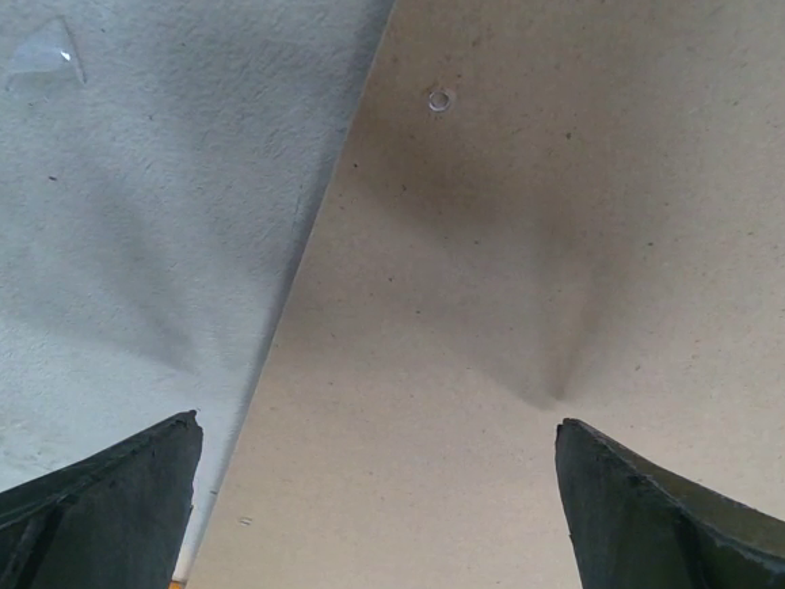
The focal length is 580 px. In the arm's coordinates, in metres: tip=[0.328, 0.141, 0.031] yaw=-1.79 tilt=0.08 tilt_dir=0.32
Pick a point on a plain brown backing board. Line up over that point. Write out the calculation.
Plain brown backing board: at (647, 247)
Going straight down, the gripper lands at: (383, 382)
Error right in the picture ≈ 0.057 m
Error up in the picture ≈ 0.049 m
Picture right, in the arm's axes = (cos(yaw), sin(yaw)) = (cos(-1.79), sin(-1.79)) = (-0.217, -0.976)
Picture up, in the arm's axes = (-sin(yaw), cos(yaw)) = (0.976, -0.217)
Move = error right × picture right + error up × picture up = 0.057 × (-0.217, -0.976) + 0.049 × (0.976, -0.217) = (0.035, -0.066) m
Target = tip + move = (0.328, 0.141) + (0.035, -0.066) = (0.363, 0.075) m
Length of the move = √(0.035² + (-0.066)²) = 0.075 m
Lined up before the move (within 0.02 m)? 0.075 ≥ 0.02, so no
